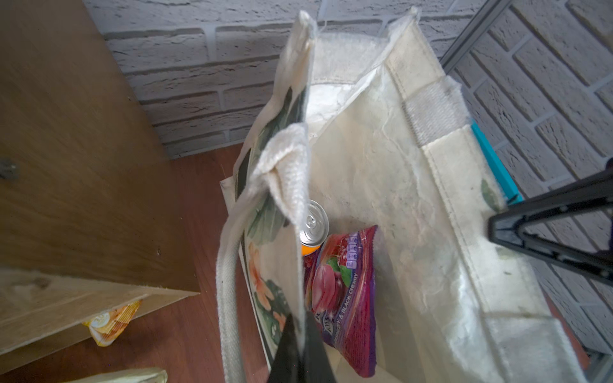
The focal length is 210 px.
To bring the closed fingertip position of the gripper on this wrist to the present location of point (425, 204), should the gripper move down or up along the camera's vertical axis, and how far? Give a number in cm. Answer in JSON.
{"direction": "up", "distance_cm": 4.7}

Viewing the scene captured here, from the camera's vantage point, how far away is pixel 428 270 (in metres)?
0.171

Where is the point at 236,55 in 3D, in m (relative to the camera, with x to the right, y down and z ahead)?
(-0.103, -0.215, 0.341)

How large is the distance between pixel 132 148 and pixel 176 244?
12.7 centimetres

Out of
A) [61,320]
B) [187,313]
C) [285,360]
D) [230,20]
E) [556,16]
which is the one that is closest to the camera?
[285,360]

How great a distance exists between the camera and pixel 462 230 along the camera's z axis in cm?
15.2

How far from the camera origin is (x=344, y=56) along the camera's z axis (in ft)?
0.533

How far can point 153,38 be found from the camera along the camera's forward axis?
278 millimetres

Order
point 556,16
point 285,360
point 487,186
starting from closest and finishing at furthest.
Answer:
point 285,360 < point 487,186 < point 556,16

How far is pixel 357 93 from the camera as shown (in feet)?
0.658

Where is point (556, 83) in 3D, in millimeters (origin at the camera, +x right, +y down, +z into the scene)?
(515, -219, 433)

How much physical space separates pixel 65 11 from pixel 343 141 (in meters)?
0.257

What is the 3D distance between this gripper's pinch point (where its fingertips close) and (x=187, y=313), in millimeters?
326

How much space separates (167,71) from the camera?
0.318m

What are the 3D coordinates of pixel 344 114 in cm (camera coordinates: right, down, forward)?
(4.5, -8.4, 22.8)

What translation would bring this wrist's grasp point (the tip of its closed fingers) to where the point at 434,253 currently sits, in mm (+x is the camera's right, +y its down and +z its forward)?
(104, -12, 73)

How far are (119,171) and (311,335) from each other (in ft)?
0.656

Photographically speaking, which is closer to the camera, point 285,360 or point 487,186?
point 285,360

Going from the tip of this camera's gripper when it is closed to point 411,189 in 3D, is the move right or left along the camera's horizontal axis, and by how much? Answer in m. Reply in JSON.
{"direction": "right", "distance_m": 0.092}

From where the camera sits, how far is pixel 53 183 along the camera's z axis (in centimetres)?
10.3

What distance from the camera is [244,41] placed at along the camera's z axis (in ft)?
1.077

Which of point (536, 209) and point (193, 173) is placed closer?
point (536, 209)

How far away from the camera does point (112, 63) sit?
0.247 meters

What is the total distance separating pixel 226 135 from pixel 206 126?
0.165 feet

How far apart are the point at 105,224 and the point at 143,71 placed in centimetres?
26.7

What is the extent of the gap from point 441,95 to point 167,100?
38.7 centimetres

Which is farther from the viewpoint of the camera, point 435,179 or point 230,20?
point 230,20
